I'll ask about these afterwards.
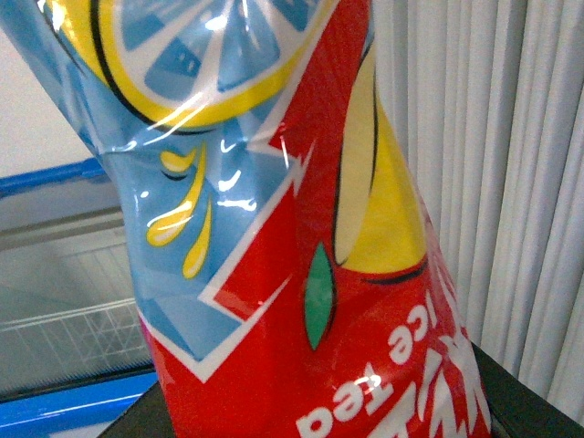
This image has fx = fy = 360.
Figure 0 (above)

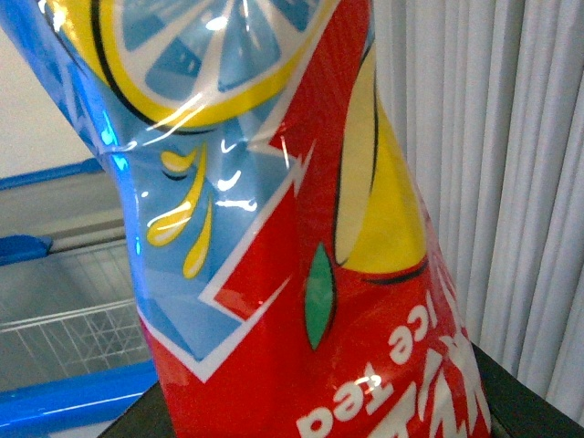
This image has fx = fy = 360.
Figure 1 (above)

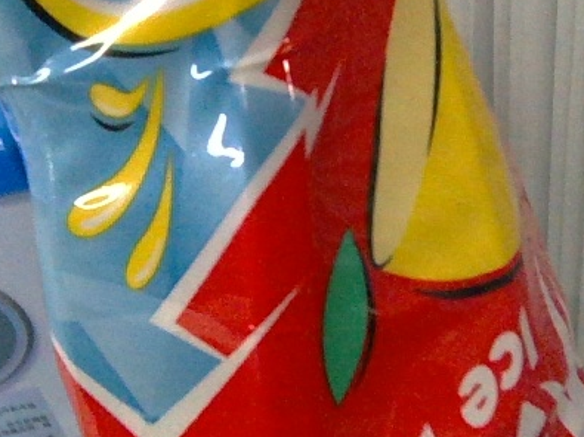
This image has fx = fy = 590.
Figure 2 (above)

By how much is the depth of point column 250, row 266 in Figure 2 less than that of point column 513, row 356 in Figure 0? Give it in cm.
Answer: 39.9 cm
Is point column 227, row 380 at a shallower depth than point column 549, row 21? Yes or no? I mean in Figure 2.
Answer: yes
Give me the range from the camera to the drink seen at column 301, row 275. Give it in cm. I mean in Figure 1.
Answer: approximately 5.8 cm
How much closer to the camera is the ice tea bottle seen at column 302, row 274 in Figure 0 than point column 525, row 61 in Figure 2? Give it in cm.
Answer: 45.7 cm
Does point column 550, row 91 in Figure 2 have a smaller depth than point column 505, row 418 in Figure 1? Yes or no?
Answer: no
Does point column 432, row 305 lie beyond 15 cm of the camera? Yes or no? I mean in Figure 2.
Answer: no
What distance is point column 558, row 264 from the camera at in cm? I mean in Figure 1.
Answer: approximately 35.4 cm
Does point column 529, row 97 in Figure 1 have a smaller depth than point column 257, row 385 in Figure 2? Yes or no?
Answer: no
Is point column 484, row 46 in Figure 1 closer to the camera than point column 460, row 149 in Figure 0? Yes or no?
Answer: yes
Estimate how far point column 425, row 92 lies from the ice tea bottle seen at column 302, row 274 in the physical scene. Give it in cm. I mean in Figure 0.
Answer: approximately 52.0 cm
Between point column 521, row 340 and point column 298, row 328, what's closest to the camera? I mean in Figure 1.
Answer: point column 298, row 328
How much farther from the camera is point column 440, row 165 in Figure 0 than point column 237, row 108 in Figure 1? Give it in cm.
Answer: 46.0 cm
